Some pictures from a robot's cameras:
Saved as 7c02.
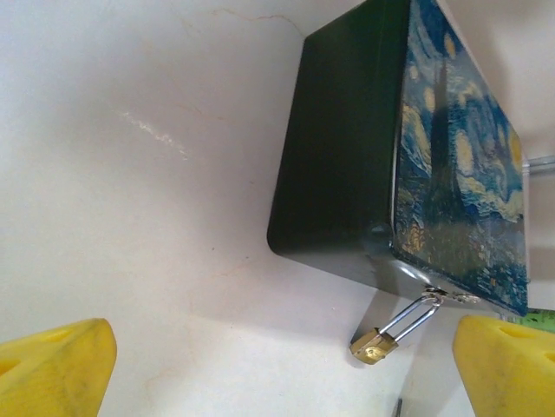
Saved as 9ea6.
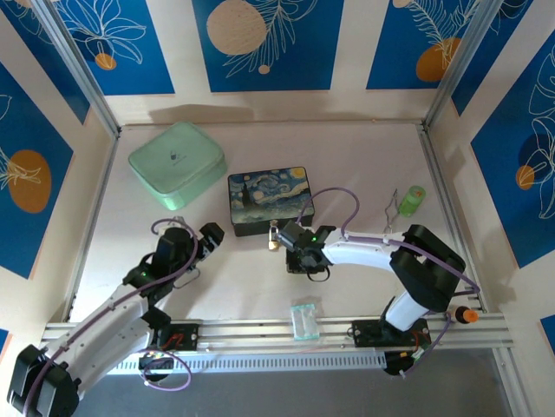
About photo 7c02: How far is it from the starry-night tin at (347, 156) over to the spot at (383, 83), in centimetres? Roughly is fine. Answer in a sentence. The actual distance between the starry-night tin at (347, 156) and the spot at (383, 83) is close to 4 centimetres.
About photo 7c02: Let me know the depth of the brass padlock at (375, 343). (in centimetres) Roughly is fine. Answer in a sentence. The depth of the brass padlock at (375, 343) is 25 centimetres.
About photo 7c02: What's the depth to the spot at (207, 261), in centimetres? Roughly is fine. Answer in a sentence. The range from the camera to the spot at (207, 261) is 18 centimetres.
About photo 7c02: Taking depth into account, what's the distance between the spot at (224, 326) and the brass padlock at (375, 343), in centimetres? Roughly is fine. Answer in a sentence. The distance of the spot at (224, 326) from the brass padlock at (375, 343) is about 12 centimetres.
